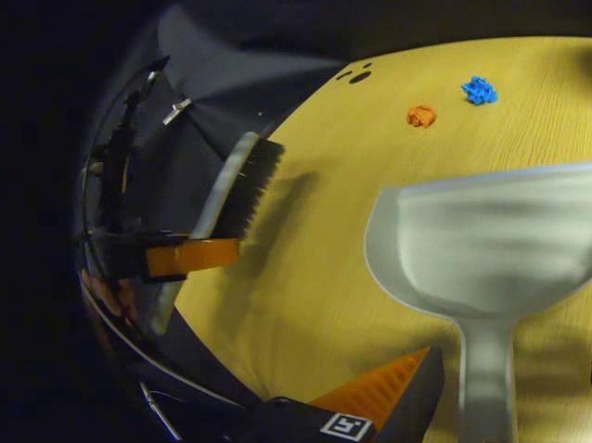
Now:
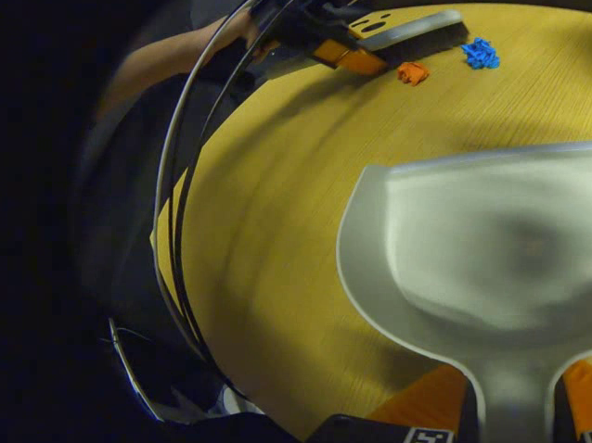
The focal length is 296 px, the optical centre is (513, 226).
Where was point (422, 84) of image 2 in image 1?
[433, 125]
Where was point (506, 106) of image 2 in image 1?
[516, 133]
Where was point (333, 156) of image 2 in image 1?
[370, 197]
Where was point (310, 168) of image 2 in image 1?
[348, 211]
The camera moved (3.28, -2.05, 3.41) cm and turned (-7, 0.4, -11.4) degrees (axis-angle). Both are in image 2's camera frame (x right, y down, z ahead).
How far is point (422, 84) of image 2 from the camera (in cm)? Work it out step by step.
In image 1: (433, 125)
Lens distortion: too large to triangulate
Depth by eye ≈ 27.3 cm
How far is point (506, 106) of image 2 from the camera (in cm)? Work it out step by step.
In image 1: (516, 133)
Lens distortion: too large to triangulate
Depth by eye ≈ 24.7 cm
